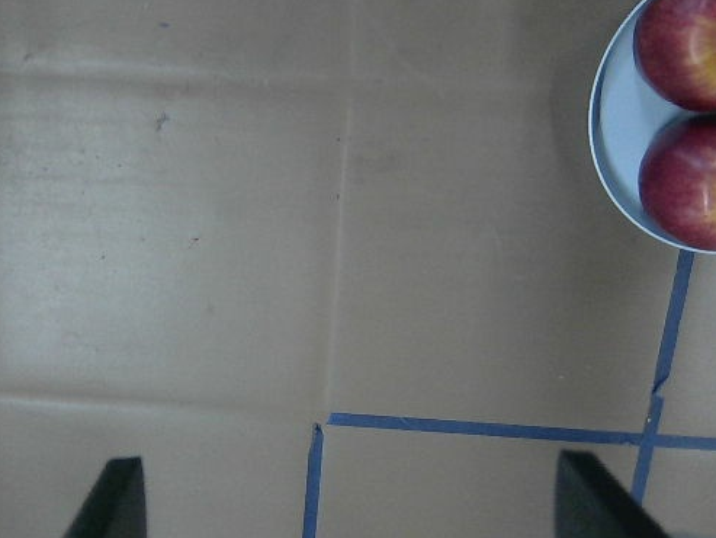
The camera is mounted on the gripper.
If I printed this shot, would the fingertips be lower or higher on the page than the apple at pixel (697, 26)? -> lower
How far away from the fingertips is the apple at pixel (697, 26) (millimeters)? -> 313
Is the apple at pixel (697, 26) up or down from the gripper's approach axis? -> up
